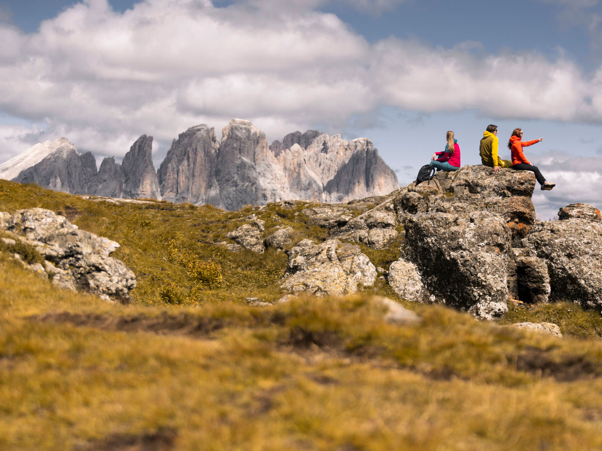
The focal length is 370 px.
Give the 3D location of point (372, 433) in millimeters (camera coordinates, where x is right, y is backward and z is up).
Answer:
(921, -4665, -2663)

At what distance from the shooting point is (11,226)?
1778 cm

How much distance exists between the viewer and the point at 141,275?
21635 millimetres

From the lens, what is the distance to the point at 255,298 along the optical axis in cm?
2362

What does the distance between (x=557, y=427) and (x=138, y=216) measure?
33.7 metres

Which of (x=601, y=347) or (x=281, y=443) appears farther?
(x=601, y=347)

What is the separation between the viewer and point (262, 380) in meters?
6.22

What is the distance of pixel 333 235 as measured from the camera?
130 ft

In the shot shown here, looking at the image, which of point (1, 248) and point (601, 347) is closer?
point (601, 347)

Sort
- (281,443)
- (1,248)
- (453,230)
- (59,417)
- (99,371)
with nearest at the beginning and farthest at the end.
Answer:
(281,443) → (59,417) → (99,371) → (1,248) → (453,230)

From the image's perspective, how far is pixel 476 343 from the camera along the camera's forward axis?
8.10m

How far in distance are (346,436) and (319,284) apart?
20.5 meters

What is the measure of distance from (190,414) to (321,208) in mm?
42721

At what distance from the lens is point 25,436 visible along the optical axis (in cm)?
500

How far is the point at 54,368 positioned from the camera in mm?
6787

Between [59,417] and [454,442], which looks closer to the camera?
[454,442]

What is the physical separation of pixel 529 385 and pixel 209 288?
70.9 feet

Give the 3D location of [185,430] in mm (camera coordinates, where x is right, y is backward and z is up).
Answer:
(-1488, -4739, -2639)

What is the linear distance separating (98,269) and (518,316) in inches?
955

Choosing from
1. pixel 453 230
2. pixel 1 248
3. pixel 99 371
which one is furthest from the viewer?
pixel 453 230

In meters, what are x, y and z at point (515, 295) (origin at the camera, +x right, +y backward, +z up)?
(14.88, -25.24, -4.88)

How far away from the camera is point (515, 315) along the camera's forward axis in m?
23.2

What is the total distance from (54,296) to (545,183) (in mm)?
30927
